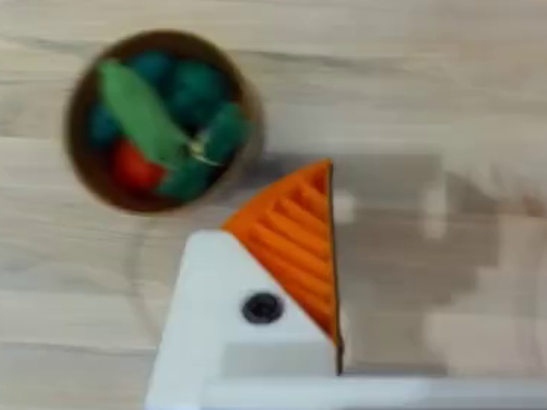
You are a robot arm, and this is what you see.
- more remote of the bucket at (x=159, y=121) and the surface at (x=426, y=33): surface at (x=426, y=33)
- farther object (the surface at (x=140, y=114) | the surface at (x=31, y=140)): surface at (x=31, y=140)
- the surface at (x=295, y=2) camera range (cm): 52
- the surface at (x=475, y=68) z-depth (cm): 49
- sensor-to-surface at (x=161, y=16) distance (cm): 54
